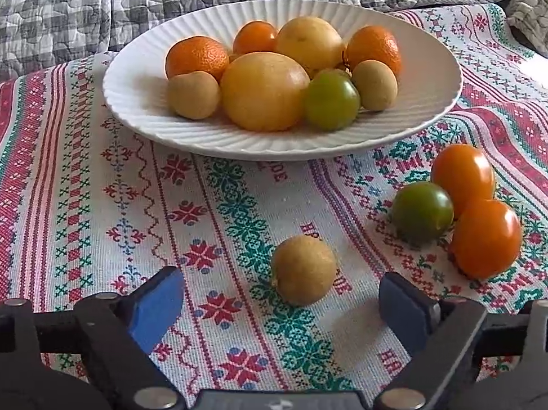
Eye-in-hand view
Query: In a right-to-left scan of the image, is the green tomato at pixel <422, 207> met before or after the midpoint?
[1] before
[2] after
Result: 1
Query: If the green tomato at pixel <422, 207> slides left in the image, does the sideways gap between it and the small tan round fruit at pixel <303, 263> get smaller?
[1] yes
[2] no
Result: 1
